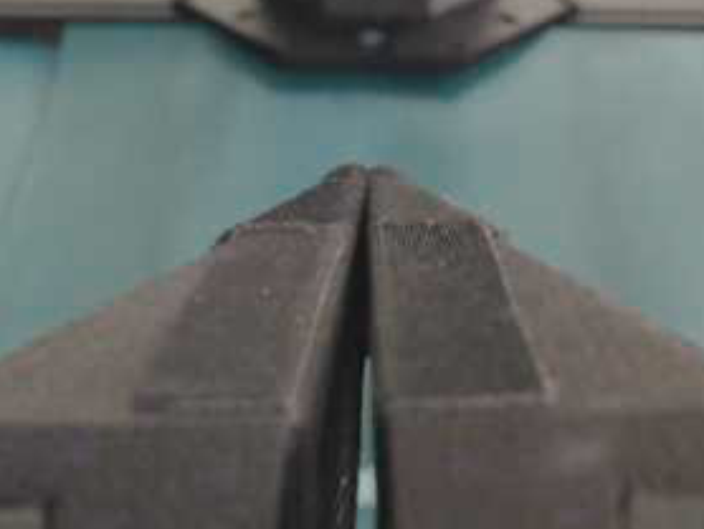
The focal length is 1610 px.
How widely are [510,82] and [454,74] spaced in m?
0.027

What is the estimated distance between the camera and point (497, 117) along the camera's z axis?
0.722 metres

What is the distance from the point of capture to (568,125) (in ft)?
2.356

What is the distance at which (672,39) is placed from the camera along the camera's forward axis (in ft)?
2.588

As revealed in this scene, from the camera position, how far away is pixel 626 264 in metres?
0.629

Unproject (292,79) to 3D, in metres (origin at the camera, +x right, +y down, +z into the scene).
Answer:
(-0.028, -0.086, 0.752)

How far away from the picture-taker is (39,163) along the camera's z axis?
692 mm

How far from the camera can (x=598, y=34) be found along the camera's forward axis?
2.605ft

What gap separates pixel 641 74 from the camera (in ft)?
2.483

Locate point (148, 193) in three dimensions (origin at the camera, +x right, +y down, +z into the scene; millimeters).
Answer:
(-84, -29, 669)

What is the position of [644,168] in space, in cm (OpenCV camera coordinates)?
(12.6, -4.1, 68.8)

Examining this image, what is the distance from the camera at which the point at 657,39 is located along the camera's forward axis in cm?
78.8

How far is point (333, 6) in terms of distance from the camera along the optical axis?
75.2cm
